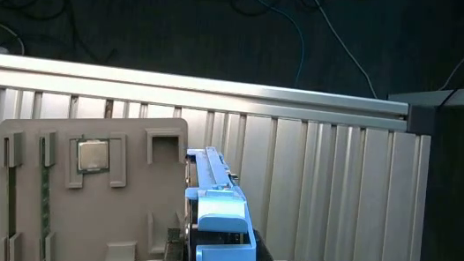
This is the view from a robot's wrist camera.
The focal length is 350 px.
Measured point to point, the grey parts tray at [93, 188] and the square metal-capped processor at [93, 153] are 4 centimeters apart.
